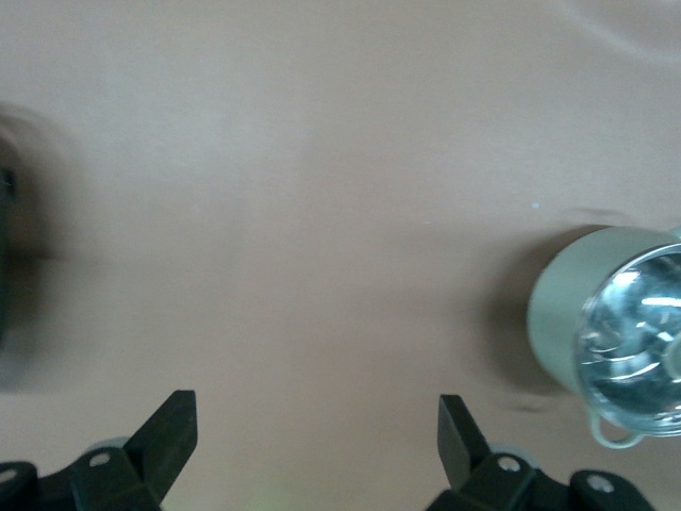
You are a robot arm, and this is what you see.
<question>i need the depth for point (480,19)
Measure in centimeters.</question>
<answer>53.0</answer>
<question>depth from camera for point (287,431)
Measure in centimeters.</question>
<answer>63.6</answer>
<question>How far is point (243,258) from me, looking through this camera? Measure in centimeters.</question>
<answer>58.2</answer>
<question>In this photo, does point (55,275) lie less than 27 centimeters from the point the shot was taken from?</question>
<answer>No</answer>
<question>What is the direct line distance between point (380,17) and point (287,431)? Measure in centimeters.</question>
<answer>60.3</answer>
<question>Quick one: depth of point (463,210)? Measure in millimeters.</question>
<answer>577</answer>
